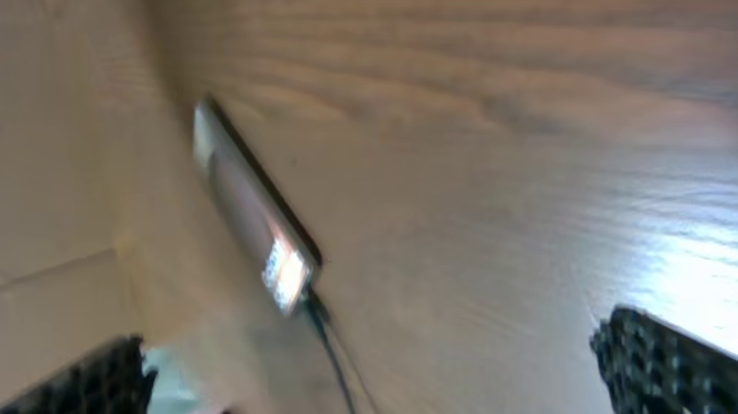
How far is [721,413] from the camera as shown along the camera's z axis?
66mm

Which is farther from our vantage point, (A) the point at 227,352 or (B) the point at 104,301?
(B) the point at 104,301

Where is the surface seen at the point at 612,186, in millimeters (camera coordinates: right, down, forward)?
(75, -6, 144)

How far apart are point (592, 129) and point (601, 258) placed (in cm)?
4.3

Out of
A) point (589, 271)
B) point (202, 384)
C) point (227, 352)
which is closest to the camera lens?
point (589, 271)

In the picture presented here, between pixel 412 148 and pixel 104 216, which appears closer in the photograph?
pixel 412 148

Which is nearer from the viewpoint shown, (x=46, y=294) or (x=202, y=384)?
(x=202, y=384)

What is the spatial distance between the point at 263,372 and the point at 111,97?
15.60 inches

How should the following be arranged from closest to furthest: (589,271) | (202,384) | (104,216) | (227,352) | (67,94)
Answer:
(589,271) < (227,352) < (202,384) < (67,94) < (104,216)

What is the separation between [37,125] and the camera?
2.243 ft

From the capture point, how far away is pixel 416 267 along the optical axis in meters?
0.224

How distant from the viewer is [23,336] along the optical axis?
2.417 ft

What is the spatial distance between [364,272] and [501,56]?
0.144 metres

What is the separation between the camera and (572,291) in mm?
165

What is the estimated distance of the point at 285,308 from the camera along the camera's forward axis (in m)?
0.330

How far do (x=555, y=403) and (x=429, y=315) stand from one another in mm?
66

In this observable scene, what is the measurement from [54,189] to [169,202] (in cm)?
35.5

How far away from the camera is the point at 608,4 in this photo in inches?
5.07

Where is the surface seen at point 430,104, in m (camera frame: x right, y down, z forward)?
(0.025, -0.042, 0.187)

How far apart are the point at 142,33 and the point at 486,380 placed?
0.412 meters

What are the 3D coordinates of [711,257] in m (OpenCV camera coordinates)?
(0.095, 0.014, 0.129)

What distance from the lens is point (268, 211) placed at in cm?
30.3

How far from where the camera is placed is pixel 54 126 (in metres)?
0.700
